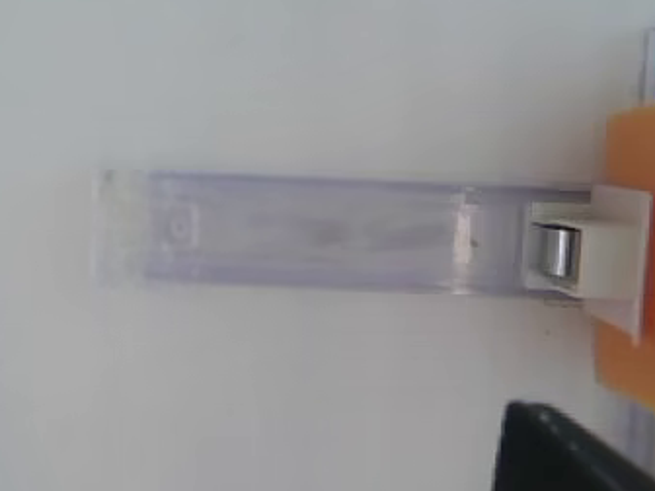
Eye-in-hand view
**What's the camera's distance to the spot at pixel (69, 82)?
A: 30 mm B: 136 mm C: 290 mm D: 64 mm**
C

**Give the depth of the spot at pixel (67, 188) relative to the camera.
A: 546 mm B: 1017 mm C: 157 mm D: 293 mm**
D

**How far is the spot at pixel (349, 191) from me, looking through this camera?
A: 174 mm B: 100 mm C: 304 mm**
C

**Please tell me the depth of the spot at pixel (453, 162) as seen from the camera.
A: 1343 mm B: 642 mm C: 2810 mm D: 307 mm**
D

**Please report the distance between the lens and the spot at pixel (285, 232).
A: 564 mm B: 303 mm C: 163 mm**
B

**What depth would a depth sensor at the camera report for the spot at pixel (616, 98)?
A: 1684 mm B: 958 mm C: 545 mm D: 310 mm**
D

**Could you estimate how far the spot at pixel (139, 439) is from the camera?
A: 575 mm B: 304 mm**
B

